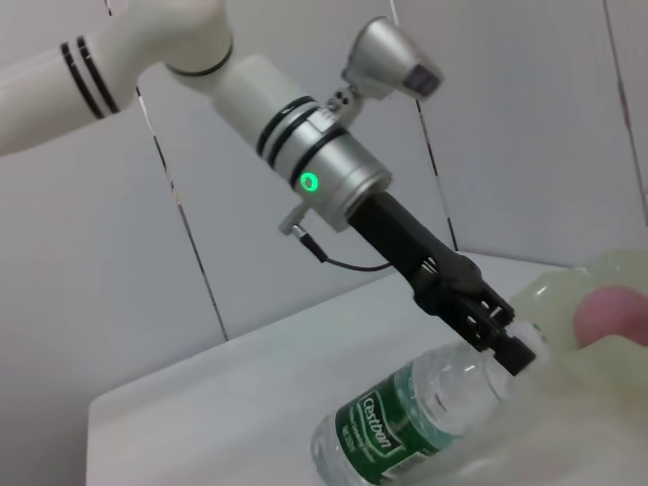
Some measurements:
larger camera distance the bottle near [415, 429] or the spot at [449, 173]: the spot at [449, 173]
true distance the bottle near [415, 429] to the spot at [571, 225]: 45 cm
range to the spot at [115, 243]: 86 cm
